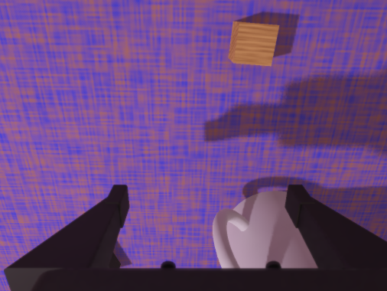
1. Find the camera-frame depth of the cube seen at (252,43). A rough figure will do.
Approximately 16 cm.
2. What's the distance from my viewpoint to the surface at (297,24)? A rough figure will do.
The depth is 18 cm.
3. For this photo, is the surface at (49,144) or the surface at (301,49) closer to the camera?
That's the surface at (301,49).
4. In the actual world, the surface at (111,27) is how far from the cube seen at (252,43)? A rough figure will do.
Around 10 cm, point to point.
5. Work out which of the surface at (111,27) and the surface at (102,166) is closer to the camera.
the surface at (111,27)
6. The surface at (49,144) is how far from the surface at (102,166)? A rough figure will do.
~5 cm
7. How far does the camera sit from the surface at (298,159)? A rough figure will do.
Around 22 cm.
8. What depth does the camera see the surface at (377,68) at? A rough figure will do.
The surface at (377,68) sits about 19 cm away.
